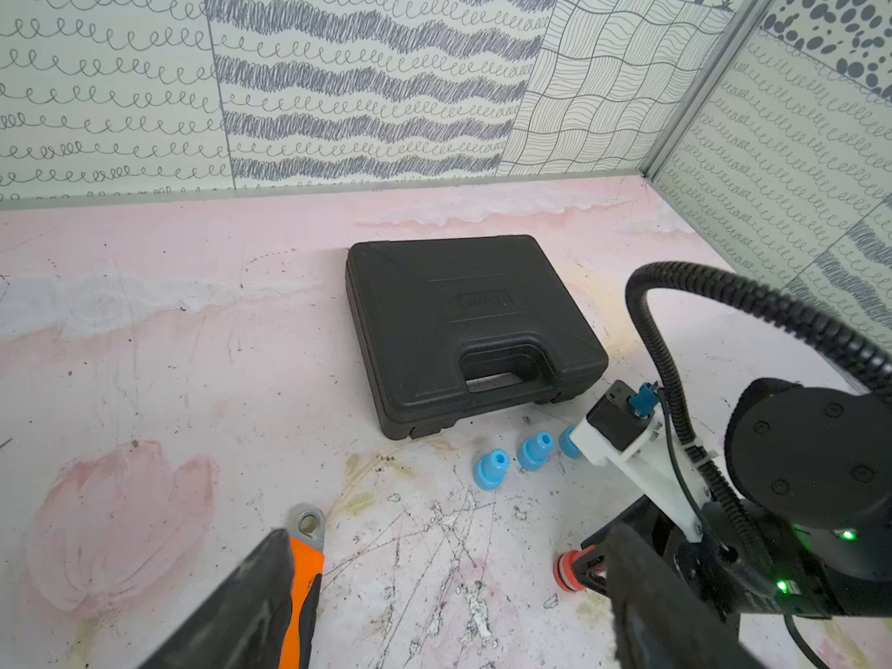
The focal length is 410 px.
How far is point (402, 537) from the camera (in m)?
0.323
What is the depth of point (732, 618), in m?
0.237
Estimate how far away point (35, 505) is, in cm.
27.8
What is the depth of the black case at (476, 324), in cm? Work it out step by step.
Physical size: about 18.0 cm
Edge pixels: (455, 239), (498, 408)
Size in the image = sqrt((498 - 455)^2 + (408 - 239)^2) = 174 px
Depth = focal length * physical size / size in the image = 410 * 18.0 / 174 = 42.4 cm
